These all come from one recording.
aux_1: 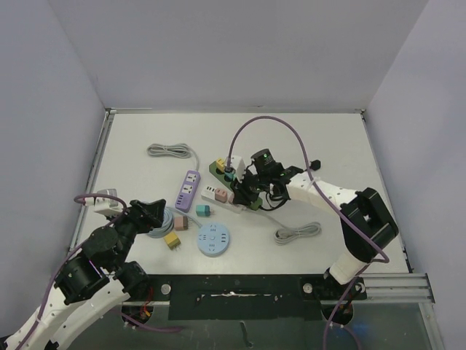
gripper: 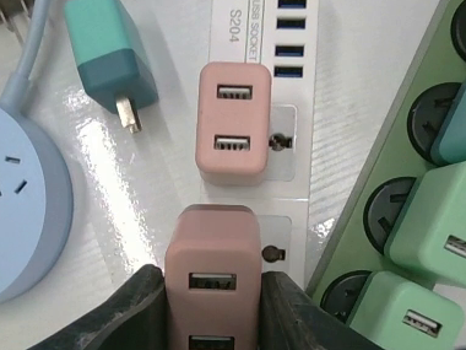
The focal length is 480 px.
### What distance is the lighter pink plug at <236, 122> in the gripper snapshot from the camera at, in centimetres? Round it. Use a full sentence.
The lighter pink plug at <236, 122> in the gripper snapshot lies at roughly 17 cm from the camera.

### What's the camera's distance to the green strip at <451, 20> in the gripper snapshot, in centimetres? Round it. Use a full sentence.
Along the camera's viewing axis, the green strip at <451, 20> in the gripper snapshot is 21 cm out.

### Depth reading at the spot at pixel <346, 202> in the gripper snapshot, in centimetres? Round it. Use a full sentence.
The image puts the spot at pixel <346, 202> in the gripper snapshot at a depth of 24 cm.

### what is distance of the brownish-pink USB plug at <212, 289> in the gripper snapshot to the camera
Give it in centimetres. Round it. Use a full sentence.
Looking through the camera, the brownish-pink USB plug at <212, 289> in the gripper snapshot is about 13 cm away.

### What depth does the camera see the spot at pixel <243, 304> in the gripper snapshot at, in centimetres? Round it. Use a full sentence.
The camera depth at the spot at pixel <243, 304> in the gripper snapshot is 13 cm.

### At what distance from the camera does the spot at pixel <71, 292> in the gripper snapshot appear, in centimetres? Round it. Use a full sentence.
The spot at pixel <71, 292> in the gripper snapshot is at a depth of 25 cm.

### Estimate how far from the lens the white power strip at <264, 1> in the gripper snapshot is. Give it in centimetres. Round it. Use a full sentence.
Seen from the camera, the white power strip at <264, 1> in the gripper snapshot lies at a depth of 22 cm.

